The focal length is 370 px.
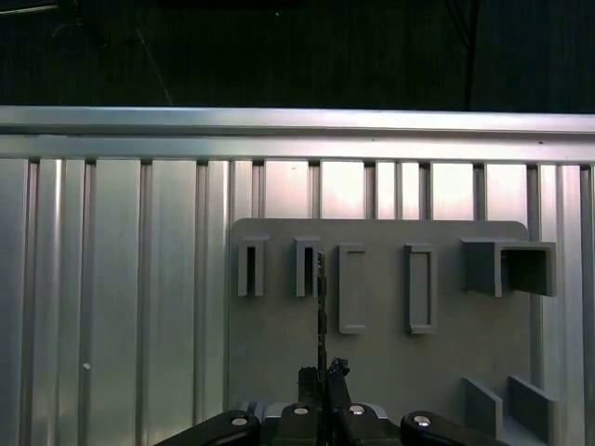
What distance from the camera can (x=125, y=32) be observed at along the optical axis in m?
1.09

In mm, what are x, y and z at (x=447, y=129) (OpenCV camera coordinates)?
(108, -70, 262)

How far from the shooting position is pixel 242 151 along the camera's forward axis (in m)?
0.26

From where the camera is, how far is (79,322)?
0.25 metres

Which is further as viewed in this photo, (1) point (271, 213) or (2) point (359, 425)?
(1) point (271, 213)

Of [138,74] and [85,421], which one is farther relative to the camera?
[138,74]

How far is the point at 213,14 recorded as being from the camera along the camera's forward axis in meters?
1.10

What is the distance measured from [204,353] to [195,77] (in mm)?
1018

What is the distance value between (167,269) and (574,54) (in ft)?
4.65

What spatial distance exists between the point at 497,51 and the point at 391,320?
1201 mm

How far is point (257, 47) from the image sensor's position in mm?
1098

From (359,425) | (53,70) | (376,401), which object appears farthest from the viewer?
(53,70)

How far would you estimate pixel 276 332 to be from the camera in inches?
9.83

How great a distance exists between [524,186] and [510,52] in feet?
3.67

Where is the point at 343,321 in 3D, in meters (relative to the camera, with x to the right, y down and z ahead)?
(0.031, 0.060, 0.238)

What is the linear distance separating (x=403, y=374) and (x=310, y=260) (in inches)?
4.03

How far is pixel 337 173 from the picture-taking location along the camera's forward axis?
0.26 metres

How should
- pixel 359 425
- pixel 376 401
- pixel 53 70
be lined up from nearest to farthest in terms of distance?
pixel 359 425, pixel 376 401, pixel 53 70

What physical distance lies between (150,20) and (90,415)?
1.17 m

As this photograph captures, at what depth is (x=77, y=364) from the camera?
251mm

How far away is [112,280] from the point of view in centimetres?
25.3

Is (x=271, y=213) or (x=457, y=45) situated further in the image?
(x=457, y=45)

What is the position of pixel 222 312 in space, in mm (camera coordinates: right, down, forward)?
(-51, 58, 254)
